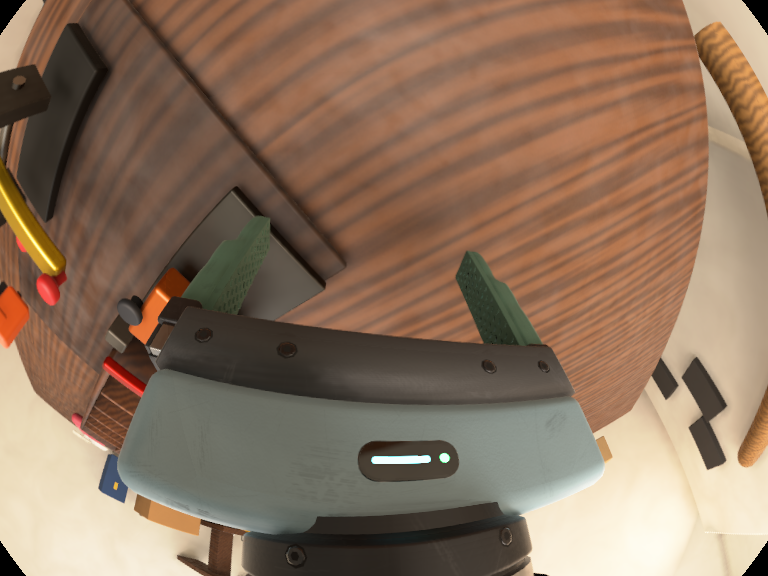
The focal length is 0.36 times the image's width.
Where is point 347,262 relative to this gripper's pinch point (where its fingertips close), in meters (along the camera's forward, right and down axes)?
(0.067, -0.021, 0.002)

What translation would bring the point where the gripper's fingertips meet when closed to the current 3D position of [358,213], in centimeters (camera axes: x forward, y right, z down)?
(4.2, -1.0, -3.1)

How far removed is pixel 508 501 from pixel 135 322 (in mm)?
230

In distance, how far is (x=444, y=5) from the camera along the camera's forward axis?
0.104m

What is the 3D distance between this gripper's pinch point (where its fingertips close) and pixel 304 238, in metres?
0.063

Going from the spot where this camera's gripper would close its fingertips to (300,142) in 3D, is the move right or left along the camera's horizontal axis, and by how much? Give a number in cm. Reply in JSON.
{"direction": "left", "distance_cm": 4.6}

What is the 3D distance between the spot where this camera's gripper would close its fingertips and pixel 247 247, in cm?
6.6

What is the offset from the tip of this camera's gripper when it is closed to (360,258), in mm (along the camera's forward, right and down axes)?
(66, -10, -1)

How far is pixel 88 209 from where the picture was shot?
14.2 cm

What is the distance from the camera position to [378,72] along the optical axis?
5.26 inches

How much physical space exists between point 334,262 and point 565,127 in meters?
0.208

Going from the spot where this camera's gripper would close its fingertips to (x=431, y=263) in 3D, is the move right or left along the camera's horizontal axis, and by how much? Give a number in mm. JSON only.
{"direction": "right", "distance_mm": 47}

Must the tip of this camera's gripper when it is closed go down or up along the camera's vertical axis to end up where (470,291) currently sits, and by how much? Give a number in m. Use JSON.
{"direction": "down", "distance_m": 0.024}

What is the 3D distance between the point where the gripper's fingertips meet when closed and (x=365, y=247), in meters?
0.061

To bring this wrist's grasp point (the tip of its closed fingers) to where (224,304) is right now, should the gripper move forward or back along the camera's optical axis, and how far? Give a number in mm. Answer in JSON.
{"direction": "back", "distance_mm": 63}

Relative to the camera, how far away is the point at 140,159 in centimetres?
13.2

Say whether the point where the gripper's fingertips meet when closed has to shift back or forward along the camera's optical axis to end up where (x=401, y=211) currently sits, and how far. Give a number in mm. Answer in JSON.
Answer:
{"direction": "forward", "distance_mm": 44}

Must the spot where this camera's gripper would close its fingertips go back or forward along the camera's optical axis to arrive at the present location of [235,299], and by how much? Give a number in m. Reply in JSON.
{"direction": "back", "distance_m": 0.053}

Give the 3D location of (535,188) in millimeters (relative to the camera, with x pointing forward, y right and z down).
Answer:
(186, 119, -78)

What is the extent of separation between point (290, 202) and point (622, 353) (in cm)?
56.8
